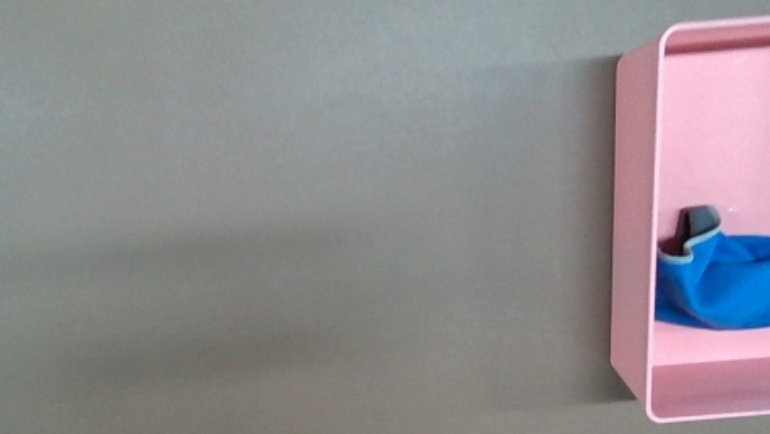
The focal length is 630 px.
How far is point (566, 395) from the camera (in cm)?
64.1
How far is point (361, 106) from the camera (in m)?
0.571
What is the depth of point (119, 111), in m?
0.574
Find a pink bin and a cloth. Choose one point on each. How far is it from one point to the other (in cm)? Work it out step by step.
Pink bin: pixel (637, 223), depth ~ 53.6 cm
Cloth: pixel (748, 282), depth ~ 55.4 cm
Offset across the image ~ 11.9 cm
Depth offset = 55.4 - 53.6 = 1.8 cm
Total distance = sqrt(offset across the image**2 + depth offset**2) = sqrt(11.9**2 + 1.8**2) = 12.0 cm
